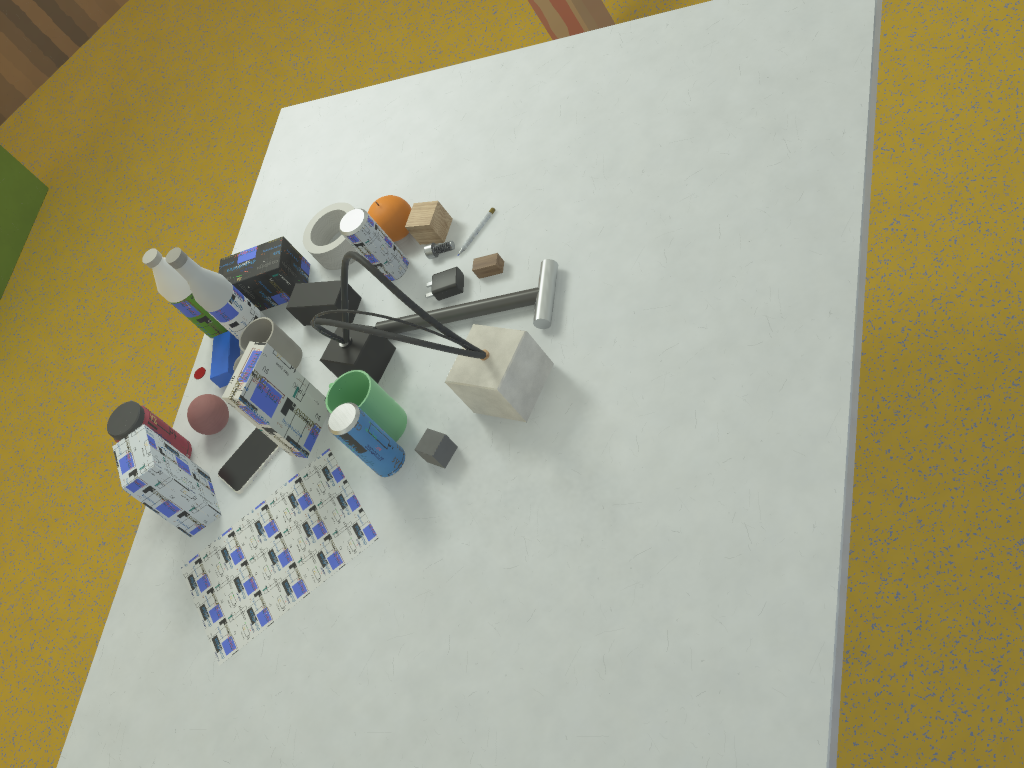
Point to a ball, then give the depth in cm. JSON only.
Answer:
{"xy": [208, 414], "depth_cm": 225.7}

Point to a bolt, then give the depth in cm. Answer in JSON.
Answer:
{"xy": [438, 249], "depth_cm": 226.4}

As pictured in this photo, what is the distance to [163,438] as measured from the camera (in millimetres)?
2247

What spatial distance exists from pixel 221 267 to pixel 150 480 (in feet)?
1.510

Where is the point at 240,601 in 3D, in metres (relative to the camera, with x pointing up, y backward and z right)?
(-0.321, -2.080, -0.400)

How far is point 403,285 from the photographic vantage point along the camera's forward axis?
228.3cm

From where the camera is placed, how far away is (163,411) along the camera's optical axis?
376.6 centimetres

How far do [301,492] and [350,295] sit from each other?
1.136 feet

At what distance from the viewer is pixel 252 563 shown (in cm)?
211.0

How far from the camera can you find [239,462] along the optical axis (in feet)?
7.318

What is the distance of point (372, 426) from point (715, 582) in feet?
1.837

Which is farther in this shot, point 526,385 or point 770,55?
point 770,55

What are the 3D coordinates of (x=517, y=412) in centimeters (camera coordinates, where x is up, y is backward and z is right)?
(-4.0, -198.2, 0.8)

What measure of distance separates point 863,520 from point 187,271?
1.305 meters

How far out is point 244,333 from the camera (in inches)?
89.92

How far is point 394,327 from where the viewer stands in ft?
7.243

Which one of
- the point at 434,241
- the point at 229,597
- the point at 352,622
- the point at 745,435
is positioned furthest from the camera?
the point at 434,241

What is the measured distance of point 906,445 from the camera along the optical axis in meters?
2.666

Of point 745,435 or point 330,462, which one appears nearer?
point 745,435
